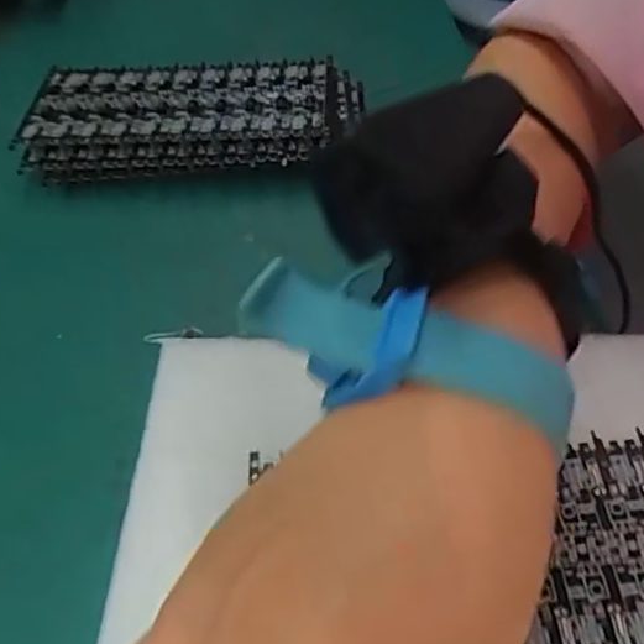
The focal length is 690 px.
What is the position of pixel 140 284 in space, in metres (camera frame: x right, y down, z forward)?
(-0.089, -0.018, 0.339)

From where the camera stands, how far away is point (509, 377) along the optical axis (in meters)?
0.158

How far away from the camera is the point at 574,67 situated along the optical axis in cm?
24.9

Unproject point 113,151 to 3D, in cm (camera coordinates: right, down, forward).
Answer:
(-10.7, -8.8, 35.5)

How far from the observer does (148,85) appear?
1.251ft

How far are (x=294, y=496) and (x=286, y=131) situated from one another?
0.796 feet

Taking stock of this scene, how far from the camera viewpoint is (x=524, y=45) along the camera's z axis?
0.251 meters

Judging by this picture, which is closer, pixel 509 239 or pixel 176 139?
pixel 509 239

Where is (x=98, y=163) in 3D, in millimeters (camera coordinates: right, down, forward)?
(-115, -82, 357)

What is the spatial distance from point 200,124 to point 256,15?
18.72 inches

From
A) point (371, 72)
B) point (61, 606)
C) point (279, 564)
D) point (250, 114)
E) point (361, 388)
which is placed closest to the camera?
point (279, 564)

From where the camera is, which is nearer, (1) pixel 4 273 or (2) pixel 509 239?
(2) pixel 509 239

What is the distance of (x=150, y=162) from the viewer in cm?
35.5

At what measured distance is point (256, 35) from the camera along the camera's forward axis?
0.809 meters

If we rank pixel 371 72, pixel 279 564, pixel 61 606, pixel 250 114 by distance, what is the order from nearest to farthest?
pixel 279 564 < pixel 61 606 < pixel 250 114 < pixel 371 72

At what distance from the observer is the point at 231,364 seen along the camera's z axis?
27.9cm

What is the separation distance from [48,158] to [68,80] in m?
0.058

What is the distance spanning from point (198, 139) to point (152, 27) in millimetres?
452

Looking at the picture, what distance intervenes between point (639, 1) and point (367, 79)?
0.776 metres

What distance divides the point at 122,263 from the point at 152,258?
0.047 ft

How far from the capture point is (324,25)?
814mm

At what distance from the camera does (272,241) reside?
33.9 cm

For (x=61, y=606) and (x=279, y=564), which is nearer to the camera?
(x=279, y=564)
